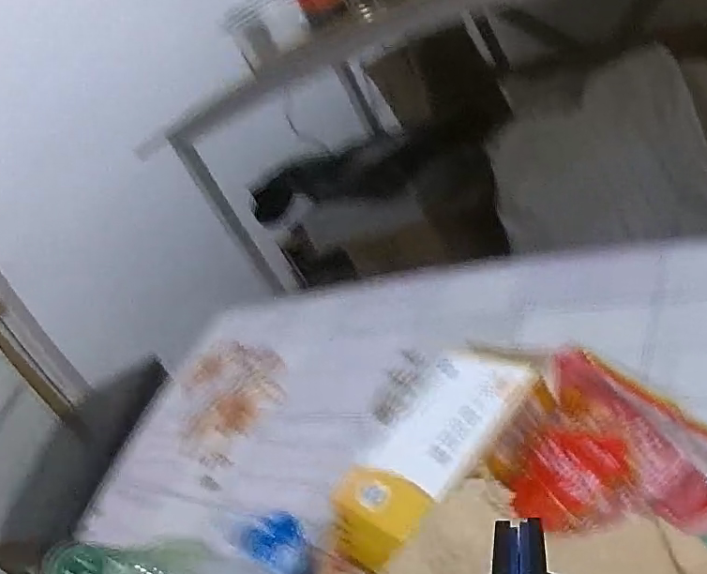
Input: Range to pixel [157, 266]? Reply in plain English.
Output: I'd estimate 64.0 in.
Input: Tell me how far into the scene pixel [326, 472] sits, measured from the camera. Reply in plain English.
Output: The depth is 15.3 in.
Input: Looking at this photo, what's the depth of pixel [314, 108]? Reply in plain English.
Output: 69.6 in, roughly.
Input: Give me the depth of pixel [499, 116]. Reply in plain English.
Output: The depth is 52.4 in.
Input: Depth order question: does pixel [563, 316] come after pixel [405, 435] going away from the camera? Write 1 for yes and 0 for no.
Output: 1
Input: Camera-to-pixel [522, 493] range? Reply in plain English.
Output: I'd estimate 10.3 in.
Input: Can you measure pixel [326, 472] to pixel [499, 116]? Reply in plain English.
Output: About 45.0 in apart.
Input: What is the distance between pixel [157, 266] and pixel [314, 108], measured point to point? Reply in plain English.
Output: Estimated: 25.9 in.
